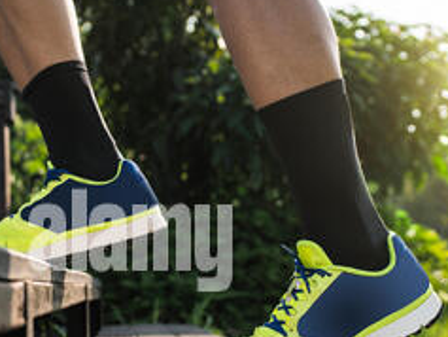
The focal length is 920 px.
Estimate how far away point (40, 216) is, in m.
1.033
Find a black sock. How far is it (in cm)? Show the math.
Location: (327, 175)
Endpoints: (297, 93), (363, 267)
Apparent size = √((363 − 297)² + (267 − 93)²) = 186 px
True size ≈ 19.9 cm
Depth = focal length × true size ÷ apparent size = 920 × 19.9 ÷ 186 = 98.4 cm
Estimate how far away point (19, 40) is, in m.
1.077
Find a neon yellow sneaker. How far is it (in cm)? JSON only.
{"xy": [331, 320], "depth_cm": 102.2}
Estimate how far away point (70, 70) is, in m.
1.079
